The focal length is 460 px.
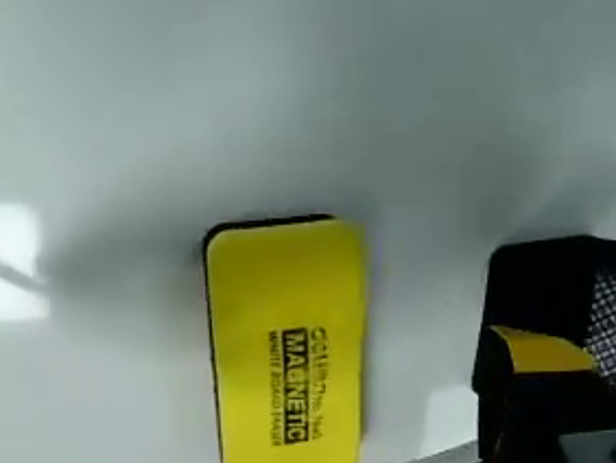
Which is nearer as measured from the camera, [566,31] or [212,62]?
[212,62]

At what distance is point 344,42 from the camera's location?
0.16 meters

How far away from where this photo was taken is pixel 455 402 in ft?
0.66

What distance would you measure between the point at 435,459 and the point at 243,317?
14.0 centimetres

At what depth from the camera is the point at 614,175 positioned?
0.21 meters

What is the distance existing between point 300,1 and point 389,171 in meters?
0.07

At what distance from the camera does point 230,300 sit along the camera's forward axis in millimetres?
139

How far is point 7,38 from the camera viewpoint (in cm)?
12.9

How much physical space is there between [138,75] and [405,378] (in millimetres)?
162

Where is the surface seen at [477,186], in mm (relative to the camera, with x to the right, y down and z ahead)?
(72, -16, 185)

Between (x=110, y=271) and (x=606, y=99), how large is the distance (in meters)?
0.25

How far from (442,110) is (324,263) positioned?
8.1 cm

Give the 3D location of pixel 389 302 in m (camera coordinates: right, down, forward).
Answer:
(0.033, 0.029, 0.182)

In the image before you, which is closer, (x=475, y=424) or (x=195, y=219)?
(x=195, y=219)

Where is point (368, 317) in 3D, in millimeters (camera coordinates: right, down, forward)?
(24, 34, 180)

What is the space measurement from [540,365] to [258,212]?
10.8 centimetres

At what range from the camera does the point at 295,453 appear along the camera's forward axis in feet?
0.50

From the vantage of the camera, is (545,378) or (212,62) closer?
(545,378)

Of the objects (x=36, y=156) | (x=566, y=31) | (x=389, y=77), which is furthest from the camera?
(x=566, y=31)

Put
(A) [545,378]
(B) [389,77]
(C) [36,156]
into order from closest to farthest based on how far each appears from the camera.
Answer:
1. (A) [545,378]
2. (C) [36,156]
3. (B) [389,77]

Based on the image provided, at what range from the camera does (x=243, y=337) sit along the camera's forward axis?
0.14 meters

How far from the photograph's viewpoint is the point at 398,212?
0.18 metres

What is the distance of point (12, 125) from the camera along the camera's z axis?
0.443 ft
